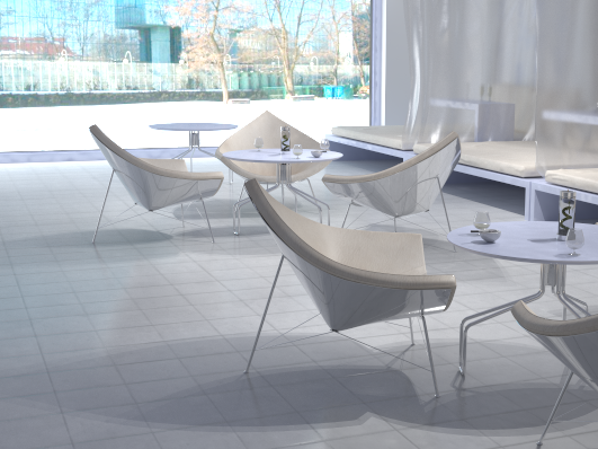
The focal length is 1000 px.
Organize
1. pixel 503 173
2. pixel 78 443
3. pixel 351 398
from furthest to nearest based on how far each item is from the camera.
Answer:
pixel 503 173
pixel 351 398
pixel 78 443

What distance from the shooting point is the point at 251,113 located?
44.6 ft

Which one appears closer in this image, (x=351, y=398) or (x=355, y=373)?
(x=351, y=398)

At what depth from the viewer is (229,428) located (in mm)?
3343

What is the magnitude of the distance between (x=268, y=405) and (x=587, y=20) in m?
4.87

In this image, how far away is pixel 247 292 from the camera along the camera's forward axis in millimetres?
5208

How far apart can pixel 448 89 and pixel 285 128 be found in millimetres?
3016

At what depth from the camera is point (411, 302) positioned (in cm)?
351

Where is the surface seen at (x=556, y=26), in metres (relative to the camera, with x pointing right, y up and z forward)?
(1.89, 1.45, 7.18)

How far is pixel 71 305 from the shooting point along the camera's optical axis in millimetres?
4982

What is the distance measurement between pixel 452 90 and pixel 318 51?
4.63 meters

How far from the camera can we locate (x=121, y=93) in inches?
512

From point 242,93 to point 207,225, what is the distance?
6.52 m

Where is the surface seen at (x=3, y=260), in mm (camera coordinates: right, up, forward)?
(-1726, -209, 6052)

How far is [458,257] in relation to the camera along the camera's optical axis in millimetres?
6055

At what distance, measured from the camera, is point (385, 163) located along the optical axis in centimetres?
1127

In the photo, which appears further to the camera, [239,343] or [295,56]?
[295,56]

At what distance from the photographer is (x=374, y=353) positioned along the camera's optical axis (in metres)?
4.14

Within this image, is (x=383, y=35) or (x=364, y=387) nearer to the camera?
(x=364, y=387)

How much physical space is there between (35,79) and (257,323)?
8858 mm

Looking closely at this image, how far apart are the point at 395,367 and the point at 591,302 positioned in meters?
1.48

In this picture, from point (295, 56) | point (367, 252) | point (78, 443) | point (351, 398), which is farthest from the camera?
point (295, 56)

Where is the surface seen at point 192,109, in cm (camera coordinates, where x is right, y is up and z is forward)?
(-140, 150, 1332)
